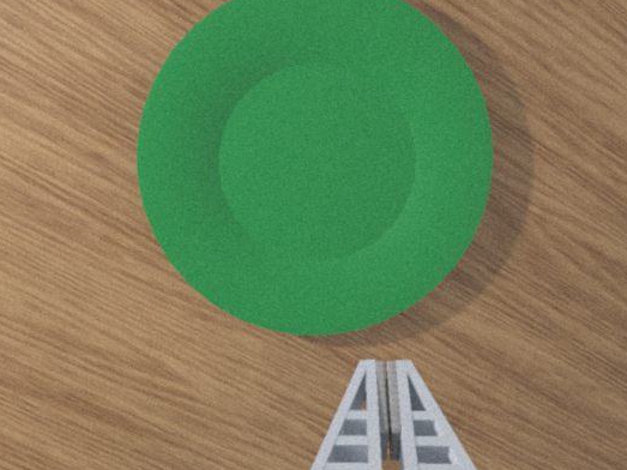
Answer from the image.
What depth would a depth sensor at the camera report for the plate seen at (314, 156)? 0.358 m
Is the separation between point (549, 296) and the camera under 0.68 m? yep
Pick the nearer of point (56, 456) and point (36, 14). point (36, 14)
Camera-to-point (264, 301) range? 0.366 m
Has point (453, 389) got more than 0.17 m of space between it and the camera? yep
